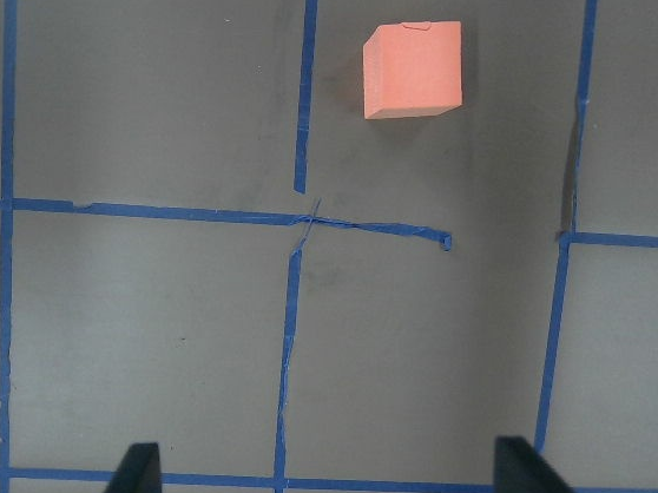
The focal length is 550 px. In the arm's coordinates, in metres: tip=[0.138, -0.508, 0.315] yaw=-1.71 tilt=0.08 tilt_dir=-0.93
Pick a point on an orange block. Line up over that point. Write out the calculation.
Orange block: at (413, 58)
Where the gripper would land: (281, 304)
Error right in the picture ≈ 0.098 m
Error up in the picture ≈ 0.187 m
Picture right, in the arm's axes = (cos(yaw), sin(yaw)) = (cos(-1.71), sin(-1.71)) = (-0.139, -0.990)
Picture up, in the arm's axes = (-sin(yaw), cos(yaw)) = (0.990, -0.139)
Move = error right · picture right + error up · picture up = 0.098 · (-0.139, -0.990) + 0.187 · (0.990, -0.139) = (0.172, -0.123) m
New position = tip + move = (0.138, -0.508) + (0.172, -0.123) = (0.310, -0.631) m
Length of the move = √(0.172² + (-0.123)²) = 0.211 m
Lined up already (within 0.02 m)? 0.211 ≥ 0.02, so no
